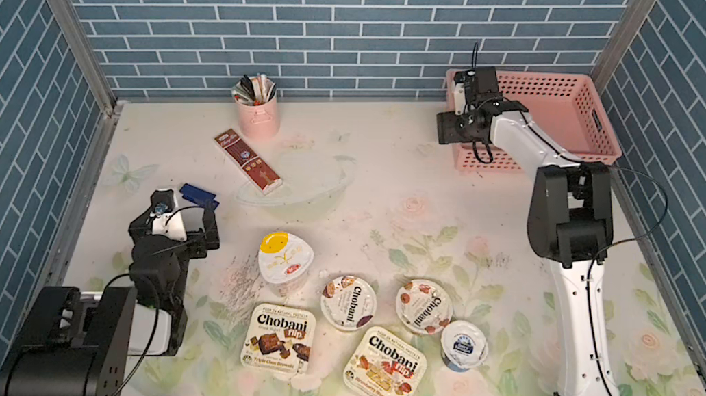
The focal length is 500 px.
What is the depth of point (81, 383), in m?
0.445
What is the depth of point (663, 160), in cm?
99.9
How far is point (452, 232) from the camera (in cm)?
100.4
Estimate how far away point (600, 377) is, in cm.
66.2
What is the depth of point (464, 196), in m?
1.079
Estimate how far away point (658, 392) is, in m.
0.817
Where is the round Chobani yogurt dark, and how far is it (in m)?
(348, 301), 0.857 m
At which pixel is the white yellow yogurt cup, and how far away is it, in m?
(283, 257), 0.861 m
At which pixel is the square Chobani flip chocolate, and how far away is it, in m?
(276, 339), 0.826 m
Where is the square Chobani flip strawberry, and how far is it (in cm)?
(387, 371), 79.4 cm
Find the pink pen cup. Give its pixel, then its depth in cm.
(261, 122), 110.3 cm
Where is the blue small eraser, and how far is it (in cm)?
(190, 193), 104.0 cm
